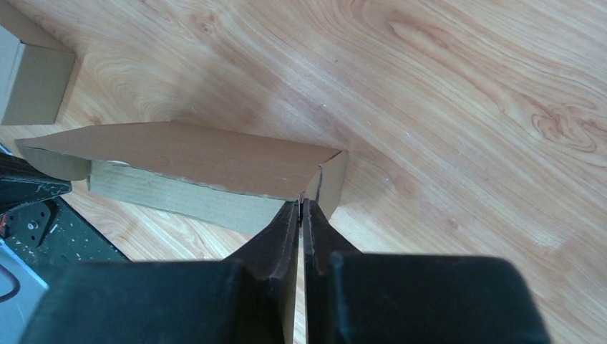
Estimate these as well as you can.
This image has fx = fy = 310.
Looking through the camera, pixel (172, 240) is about 33 centimeters away.
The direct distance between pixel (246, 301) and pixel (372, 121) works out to 23 centimeters.
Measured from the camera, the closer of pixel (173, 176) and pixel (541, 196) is pixel (173, 176).
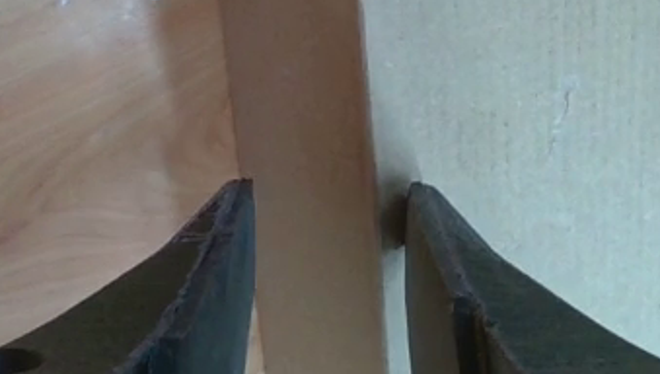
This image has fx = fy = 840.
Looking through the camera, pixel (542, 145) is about 16 centimeters away.
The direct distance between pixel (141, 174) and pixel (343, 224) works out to 5 centimeters.
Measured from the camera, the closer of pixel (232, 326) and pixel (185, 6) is pixel (232, 326).
